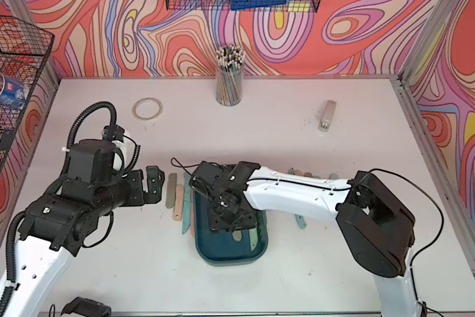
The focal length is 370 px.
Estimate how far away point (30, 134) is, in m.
1.10
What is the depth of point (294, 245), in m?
0.89
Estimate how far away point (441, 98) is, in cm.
109.3
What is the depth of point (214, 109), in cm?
116.2
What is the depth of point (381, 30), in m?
1.14
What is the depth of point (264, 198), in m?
0.61
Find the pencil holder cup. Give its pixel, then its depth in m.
(229, 59), 1.025 m
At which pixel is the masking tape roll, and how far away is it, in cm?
(144, 98), 117.4 cm
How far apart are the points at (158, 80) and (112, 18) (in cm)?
25.9
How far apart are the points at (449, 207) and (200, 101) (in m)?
0.74
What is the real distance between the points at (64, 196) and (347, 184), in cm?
41.8
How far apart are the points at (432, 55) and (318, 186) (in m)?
0.83
